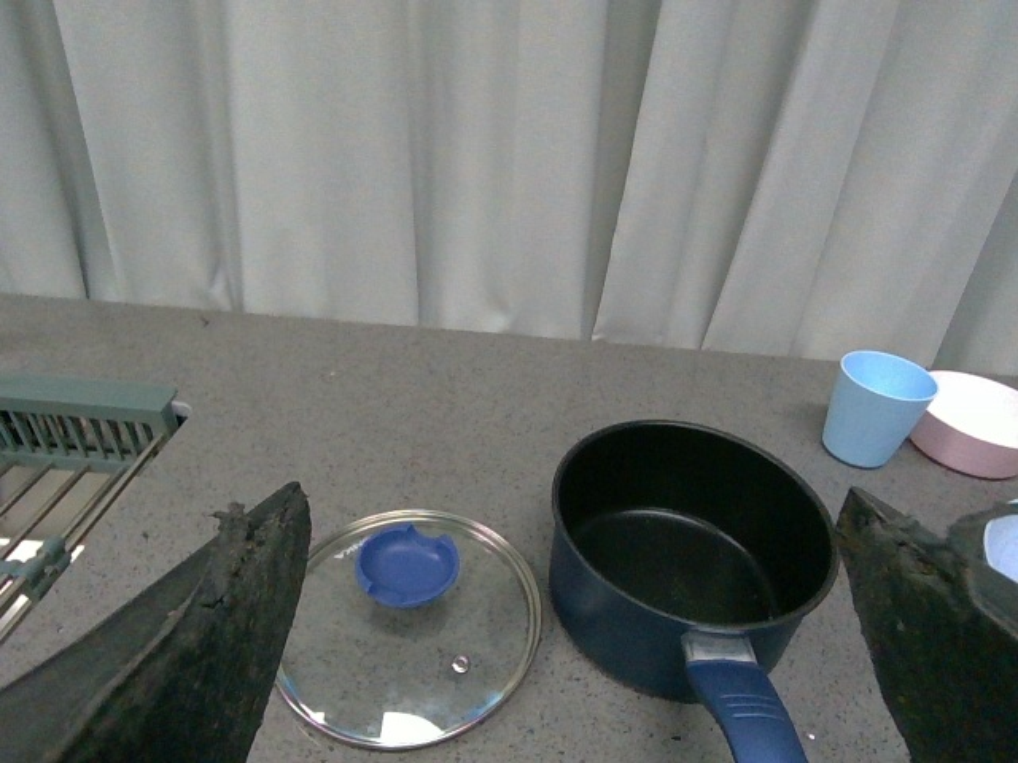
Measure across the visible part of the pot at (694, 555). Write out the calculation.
Real size: about 17.6 cm
Opposite edges: (667, 696), (711, 430)
Size in the image = sqrt((711 - 667)^2 + (696 - 430)^2) = 270 px
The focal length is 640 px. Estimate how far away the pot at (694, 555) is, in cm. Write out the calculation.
Distance = focal length * real size / size in the image = 640 * 17.6 / 270 = 41.7 cm
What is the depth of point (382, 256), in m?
0.679
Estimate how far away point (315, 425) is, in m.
0.567
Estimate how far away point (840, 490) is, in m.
0.536
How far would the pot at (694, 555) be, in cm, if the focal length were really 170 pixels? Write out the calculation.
Distance = focal length * real size / size in the image = 170 * 17.6 / 270 = 11.1 cm
